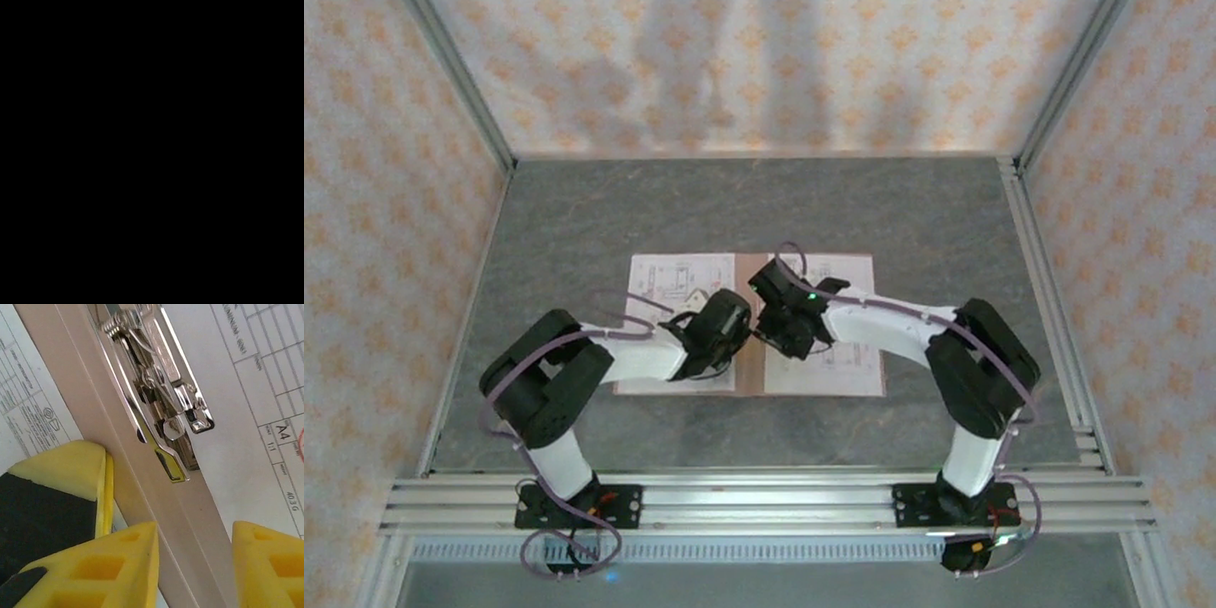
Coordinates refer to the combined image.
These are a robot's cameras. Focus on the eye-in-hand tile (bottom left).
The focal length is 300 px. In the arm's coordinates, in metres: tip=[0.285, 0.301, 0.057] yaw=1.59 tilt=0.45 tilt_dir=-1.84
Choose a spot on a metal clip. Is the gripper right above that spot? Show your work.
Metal clip: at (147, 372)
Spot straight below the gripper: (230, 483)
Error right in the picture ≈ -0.035 m
Error up in the picture ≈ 0.044 m
Picture right, in the arm's axes = (cos(yaw), sin(yaw)) = (cos(1.59), sin(1.59)) = (-0.019, 1.000)
Picture up, in the arm's axes = (-sin(yaw), cos(yaw)) = (-1.000, -0.019)
Move = error right × picture right + error up × picture up = -0.035 × (-0.019, 1.000) + 0.044 × (-1.000, -0.019) = (-0.043, -0.036) m
Target = tip + move = (0.285, 0.301) + (-0.043, -0.036) = (0.242, 0.265) m
Distance to move = √((-0.043)² + (-0.036)²) = 0.056 m
Lined up (within 0.02 m)? 0.056 ≥ 0.02, so no
